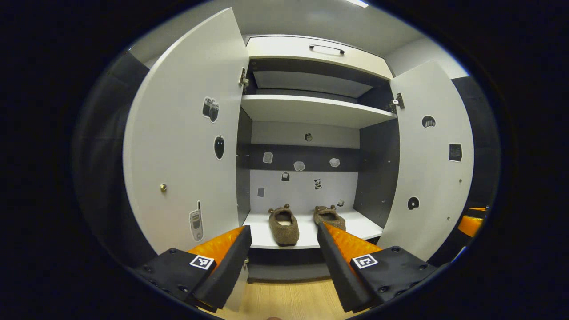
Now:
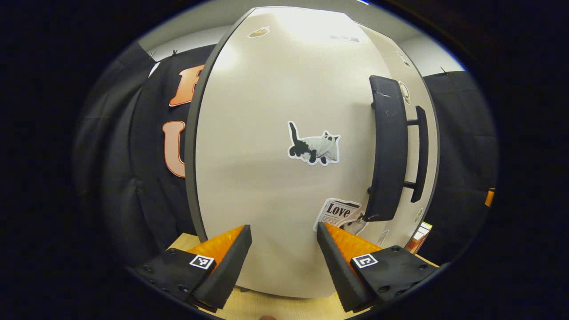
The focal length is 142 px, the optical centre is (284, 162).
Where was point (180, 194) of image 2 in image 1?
hidden
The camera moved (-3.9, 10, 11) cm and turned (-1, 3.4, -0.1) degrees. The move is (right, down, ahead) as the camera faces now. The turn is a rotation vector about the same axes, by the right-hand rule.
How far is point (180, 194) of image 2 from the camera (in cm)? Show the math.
Match in image 1: hidden, so can't triangulate
Estimated depth ~ 57.0 cm
